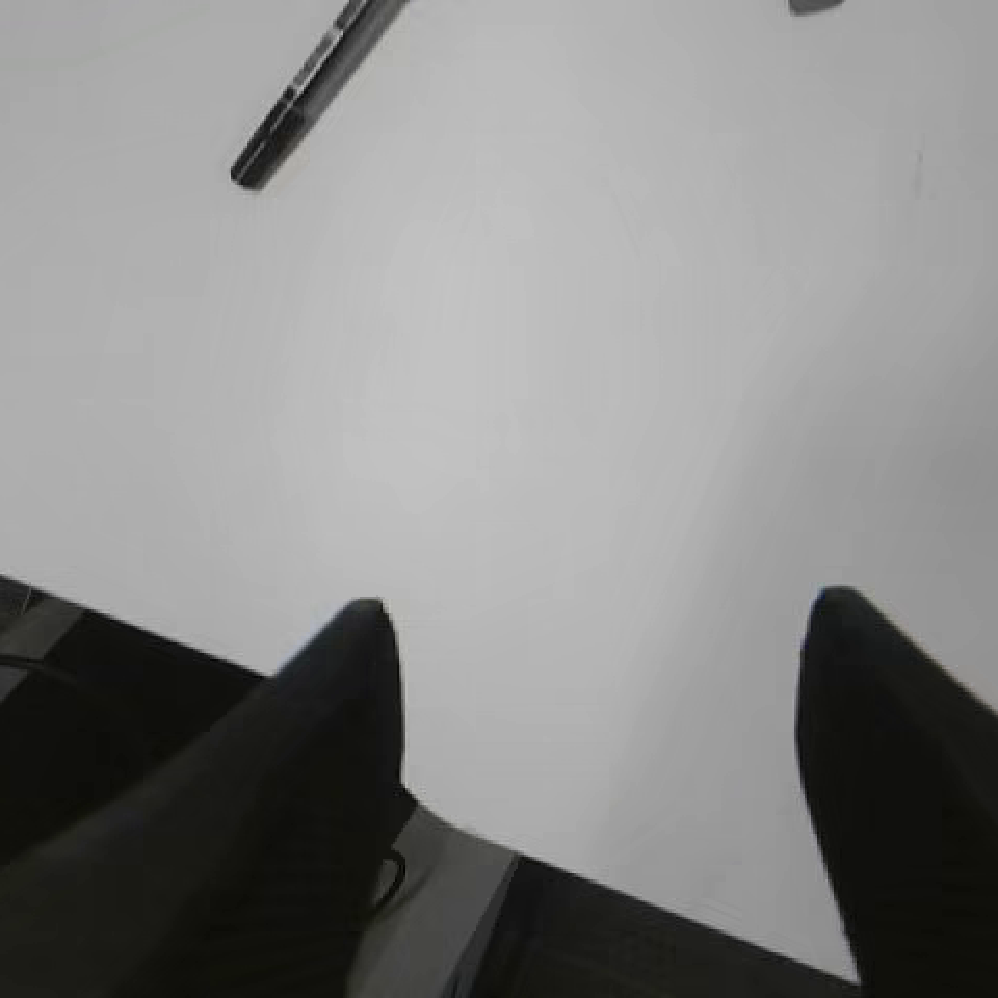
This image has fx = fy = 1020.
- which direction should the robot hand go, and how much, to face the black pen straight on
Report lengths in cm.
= left by 7.5, up by 5.1
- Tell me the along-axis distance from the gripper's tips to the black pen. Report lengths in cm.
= 21.2
